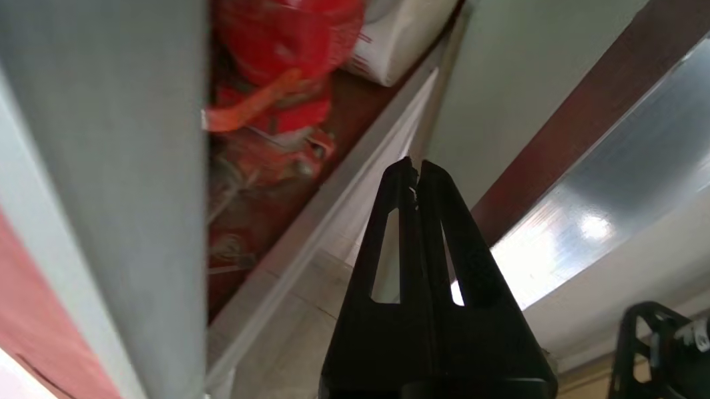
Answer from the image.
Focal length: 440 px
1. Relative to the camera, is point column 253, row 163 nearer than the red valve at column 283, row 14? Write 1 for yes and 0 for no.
0
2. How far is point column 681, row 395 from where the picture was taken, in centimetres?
42.0 cm
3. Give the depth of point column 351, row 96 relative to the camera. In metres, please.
0.544 m
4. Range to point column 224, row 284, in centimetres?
36.1 cm
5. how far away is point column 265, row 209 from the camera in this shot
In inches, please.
16.2 in
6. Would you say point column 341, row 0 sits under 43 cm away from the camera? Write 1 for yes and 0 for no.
1
